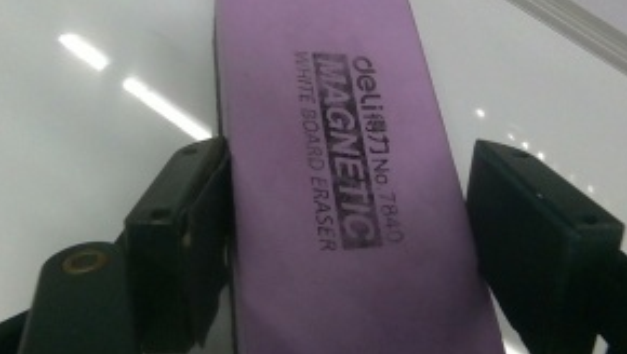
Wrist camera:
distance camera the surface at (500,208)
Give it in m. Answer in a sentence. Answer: It's 0.083 meters away.
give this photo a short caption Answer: gripper around a purple eraser
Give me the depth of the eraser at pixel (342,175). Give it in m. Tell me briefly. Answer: Looks like 0.090 meters.
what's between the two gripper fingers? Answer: a purple whiteboard eraser
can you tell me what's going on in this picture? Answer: a dark gripper has its two fingers on either side of a purple deli magnetic whiteboard eraser, with a shiny whitish surface behind it.
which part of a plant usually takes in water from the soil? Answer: the roots
